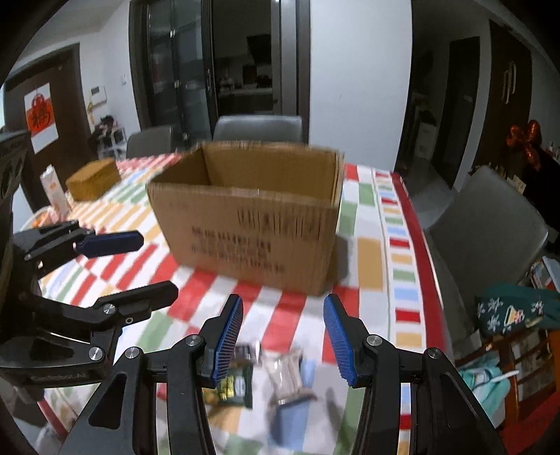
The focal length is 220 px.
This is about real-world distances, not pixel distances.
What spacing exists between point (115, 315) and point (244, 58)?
3.998 m

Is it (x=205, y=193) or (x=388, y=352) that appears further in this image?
(x=205, y=193)

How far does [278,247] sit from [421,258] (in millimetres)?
268

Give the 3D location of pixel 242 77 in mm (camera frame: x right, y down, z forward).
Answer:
(-705, -2800, 2879)

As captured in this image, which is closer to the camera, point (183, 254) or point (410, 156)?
point (183, 254)

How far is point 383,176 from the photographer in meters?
0.553

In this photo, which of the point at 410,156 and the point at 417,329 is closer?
the point at 417,329

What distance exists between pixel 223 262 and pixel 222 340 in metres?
0.202

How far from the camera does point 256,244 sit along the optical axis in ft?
0.761

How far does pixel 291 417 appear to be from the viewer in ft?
0.559

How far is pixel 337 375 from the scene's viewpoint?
20.4 cm

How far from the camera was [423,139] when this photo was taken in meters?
2.476

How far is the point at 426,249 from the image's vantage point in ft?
1.109

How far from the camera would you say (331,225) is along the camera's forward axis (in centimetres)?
19.1

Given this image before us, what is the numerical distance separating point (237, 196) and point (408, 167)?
293.4 cm

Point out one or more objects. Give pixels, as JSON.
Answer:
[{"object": "clear wrapper", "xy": [285, 371]}]

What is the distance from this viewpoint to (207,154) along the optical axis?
1.081 feet

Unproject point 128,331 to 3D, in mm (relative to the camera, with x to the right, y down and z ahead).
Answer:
(-222, 130, 233)
